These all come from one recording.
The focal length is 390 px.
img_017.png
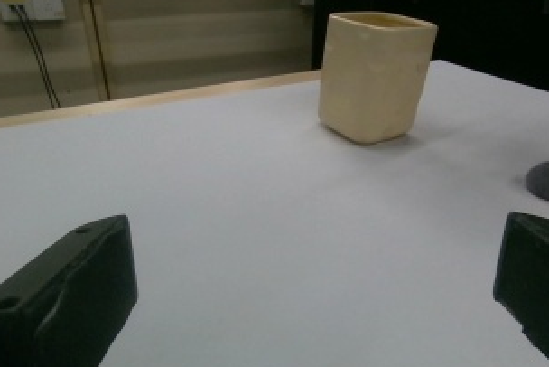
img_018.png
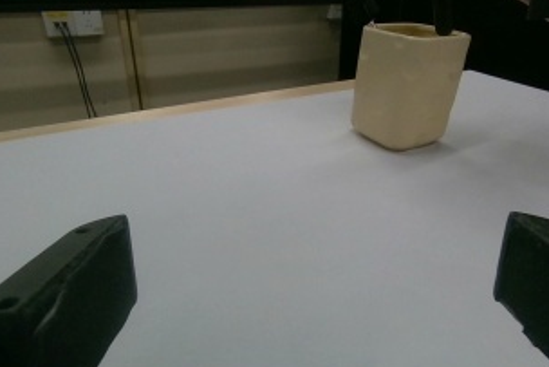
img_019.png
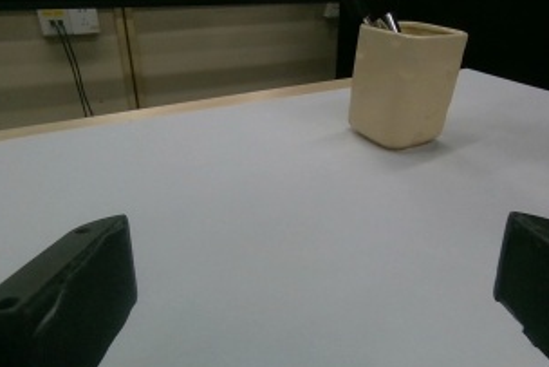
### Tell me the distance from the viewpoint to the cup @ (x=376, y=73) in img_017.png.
Along the camera's viewing axis, the cup @ (x=376, y=73) in img_017.png is 13.4 inches out.

